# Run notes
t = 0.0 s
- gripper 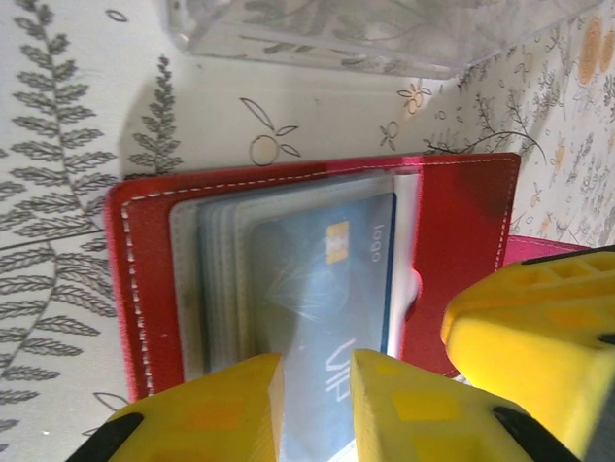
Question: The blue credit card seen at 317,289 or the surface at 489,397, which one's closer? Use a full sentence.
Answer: Between the surface at 489,397 and the blue credit card seen at 317,289, the one more in the foreground is the surface at 489,397.

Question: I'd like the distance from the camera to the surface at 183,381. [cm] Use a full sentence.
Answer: The camera is separated from the surface at 183,381 by 8.8 cm.

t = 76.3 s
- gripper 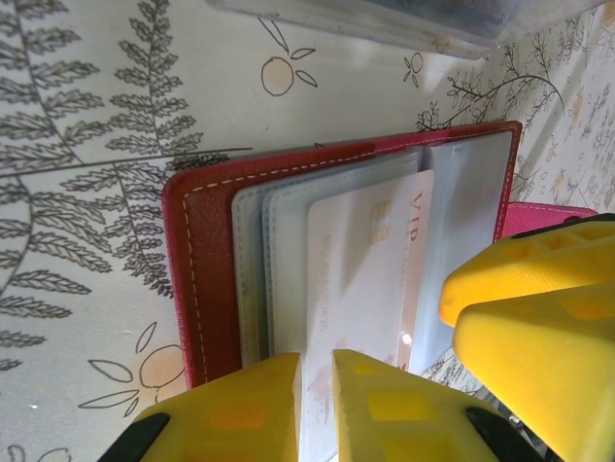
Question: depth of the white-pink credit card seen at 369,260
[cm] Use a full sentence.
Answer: The white-pink credit card seen at 369,260 appears at a camera distance of 11.1 cm.

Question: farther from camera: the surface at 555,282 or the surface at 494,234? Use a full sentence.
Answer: Between the surface at 555,282 and the surface at 494,234, the more distant from the lens is the surface at 494,234.

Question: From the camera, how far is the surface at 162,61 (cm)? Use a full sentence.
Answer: From where the picture was taken, the surface at 162,61 is about 6.4 cm away.

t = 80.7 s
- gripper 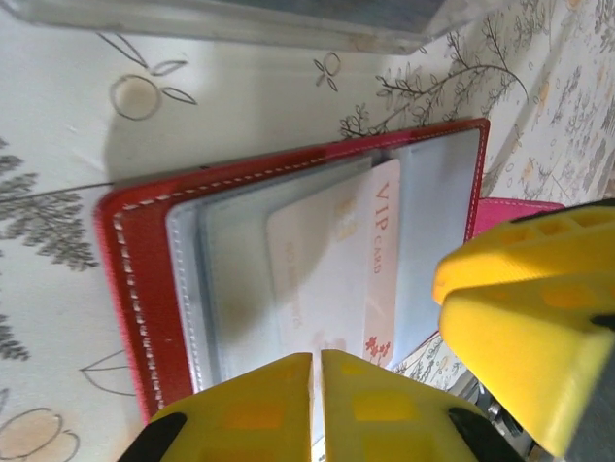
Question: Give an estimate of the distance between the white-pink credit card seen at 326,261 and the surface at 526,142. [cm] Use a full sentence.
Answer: The straight-line distance between the white-pink credit card seen at 326,261 and the surface at 526,142 is 18.1 cm.

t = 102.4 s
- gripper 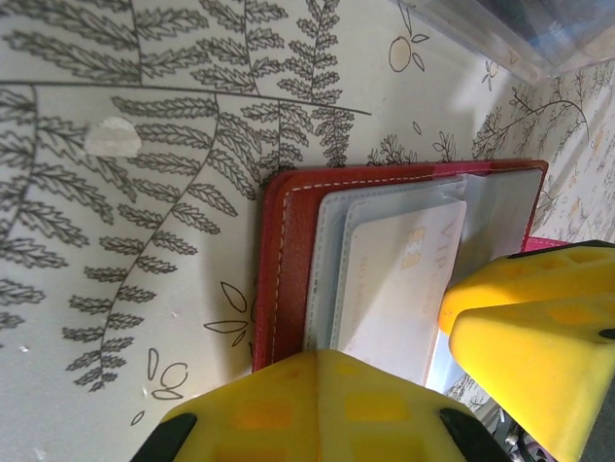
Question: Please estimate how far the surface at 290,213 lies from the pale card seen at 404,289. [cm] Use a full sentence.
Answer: In the real scene, the surface at 290,213 and the pale card seen at 404,289 are separated by 5.4 cm, point to point.

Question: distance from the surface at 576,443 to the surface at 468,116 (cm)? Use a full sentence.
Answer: The segment joining the surface at 576,443 and the surface at 468,116 has a length of 9.4 cm.

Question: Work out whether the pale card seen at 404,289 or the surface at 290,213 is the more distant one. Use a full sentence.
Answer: Of the pale card seen at 404,289 and the surface at 290,213, the one sitting further away is the pale card seen at 404,289.

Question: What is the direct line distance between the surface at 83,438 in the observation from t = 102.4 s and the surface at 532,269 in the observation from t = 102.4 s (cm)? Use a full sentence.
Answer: A string stretched from the surface at 83,438 in the observation from t = 102.4 s to the surface at 532,269 in the observation from t = 102.4 s would measure 13.8 cm.

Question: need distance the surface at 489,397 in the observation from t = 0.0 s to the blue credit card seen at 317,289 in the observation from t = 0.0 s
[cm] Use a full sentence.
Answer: The surface at 489,397 in the observation from t = 0.0 s and the blue credit card seen at 317,289 in the observation from t = 0.0 s sit about 4.8 cm from each other.

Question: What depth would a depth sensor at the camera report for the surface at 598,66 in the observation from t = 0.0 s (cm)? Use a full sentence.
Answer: The surface at 598,66 in the observation from t = 0.0 s is at a depth of 25.9 cm.

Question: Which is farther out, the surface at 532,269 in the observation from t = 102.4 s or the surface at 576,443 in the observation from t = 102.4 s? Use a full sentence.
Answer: Depth comparison of the surface at 532,269 in the observation from t = 102.4 s and the surface at 576,443 in the observation from t = 102.4 s: the farther is the surface at 532,269 in the observation from t = 102.4 s.

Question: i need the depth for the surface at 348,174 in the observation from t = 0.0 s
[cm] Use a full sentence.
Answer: The surface at 348,174 in the observation from t = 0.0 s sits 11.0 cm from the camera.

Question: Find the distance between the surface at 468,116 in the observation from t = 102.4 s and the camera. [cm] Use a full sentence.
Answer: The distance from the camera to the surface at 468,116 in the observation from t = 102.4 s is 12.2 cm.

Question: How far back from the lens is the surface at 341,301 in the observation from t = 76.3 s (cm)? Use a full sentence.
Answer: The camera is separated from the surface at 341,301 in the observation from t = 76.3 s by 10.6 cm.

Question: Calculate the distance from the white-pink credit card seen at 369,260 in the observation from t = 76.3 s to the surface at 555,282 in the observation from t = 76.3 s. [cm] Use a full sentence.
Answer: The Euclidean distance from the white-pink credit card seen at 369,260 in the observation from t = 76.3 s to the surface at 555,282 in the observation from t = 76.3 s measures 5.7 cm.

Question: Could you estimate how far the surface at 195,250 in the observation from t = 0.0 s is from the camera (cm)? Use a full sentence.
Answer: The distance between the lens and the surface at 195,250 in the observation from t = 0.0 s is 8.2 cm.

